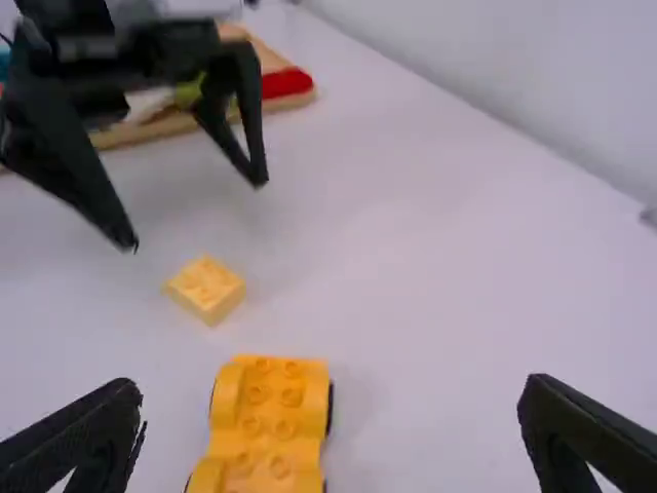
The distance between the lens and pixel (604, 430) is 6.6 cm.
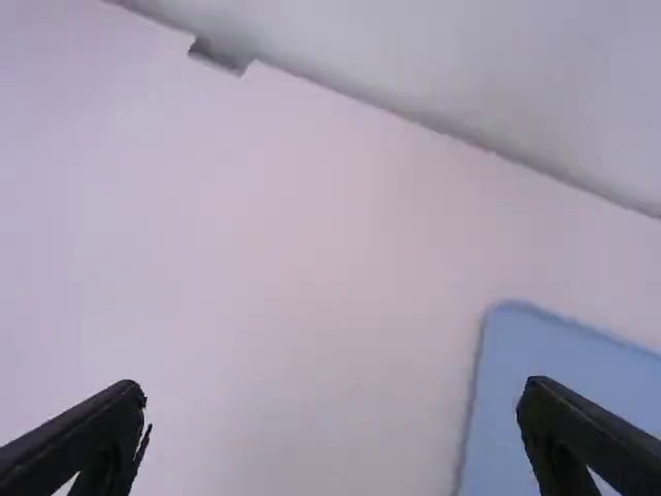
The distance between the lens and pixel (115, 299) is 32.4 cm.
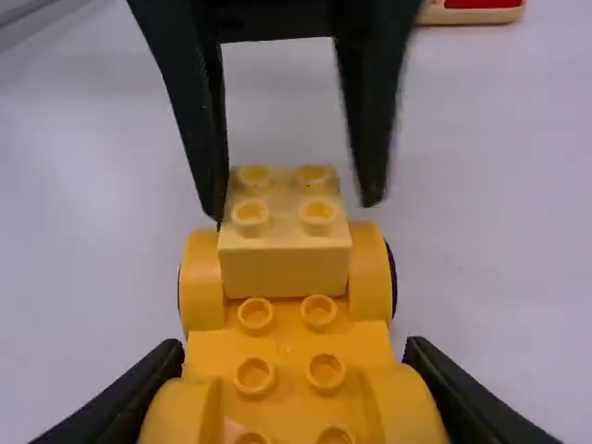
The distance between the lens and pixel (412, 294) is 12.3 cm.
